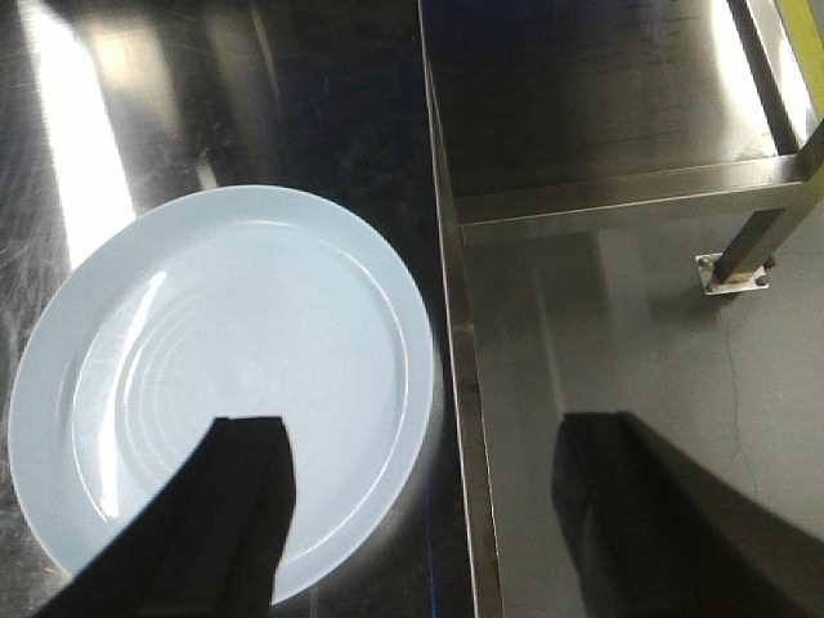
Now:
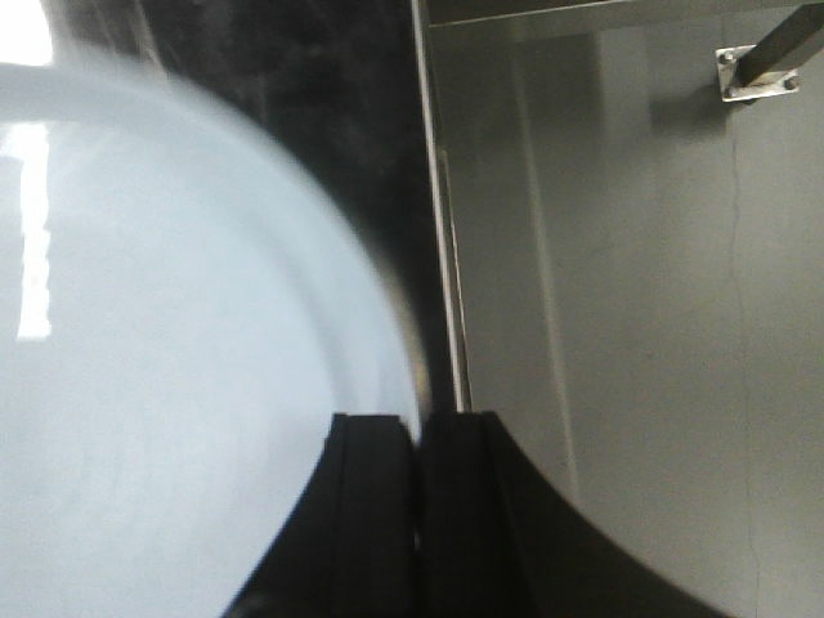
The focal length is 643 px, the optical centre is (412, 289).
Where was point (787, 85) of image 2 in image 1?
[758, 282]
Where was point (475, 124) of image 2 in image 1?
[501, 315]
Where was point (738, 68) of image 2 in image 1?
[715, 270]
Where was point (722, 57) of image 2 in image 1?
[701, 261]
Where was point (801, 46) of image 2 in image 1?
[755, 248]
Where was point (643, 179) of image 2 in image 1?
[648, 362]
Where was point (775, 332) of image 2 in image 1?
[789, 505]
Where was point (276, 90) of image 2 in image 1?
[377, 191]
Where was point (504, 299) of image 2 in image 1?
[530, 468]
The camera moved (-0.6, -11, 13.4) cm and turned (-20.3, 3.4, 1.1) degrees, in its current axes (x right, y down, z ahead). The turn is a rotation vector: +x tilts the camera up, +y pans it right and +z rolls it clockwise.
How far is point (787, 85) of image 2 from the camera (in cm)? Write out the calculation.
Match in image 1: (758, 282)
Lens distortion: small
With the camera's turn undone = (758, 282) rotated by (20.3, -3.4, -1.1) degrees = (730, 40)
Shift in x = 730 − 787 = -57 px
Pixels from centre = 730 − 412 = 318 px
Depth = (focal length × move right − pixels from centre × move ahead) ÷ shift = (643 × (-0.6) − 318 × 13.4) ÷ (-57) = (-385.8 − 4261.2) ÷ (-57) = -4647 ÷ (-57) = 81.5 cm
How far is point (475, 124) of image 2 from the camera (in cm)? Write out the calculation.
Match in image 1: (501, 315)
Lens distortion: small
With the camera's turn undone = (501, 315) rotated by (20.3, -3.4, -1.1) degrees = (464, 79)
Shift in y = 79 − 124 = -45 px
Pixels from centre = 79 − 289 = -210 px
Depth = (focal length × move down − pixels from centre × move ahead) ÷ shift = (643 × (-11) − (-210) × 13.4) ÷ (-45) = (-7073 − (-2814)) ÷ (-45) = -4259 ÷ (-45) = 94.6 cm
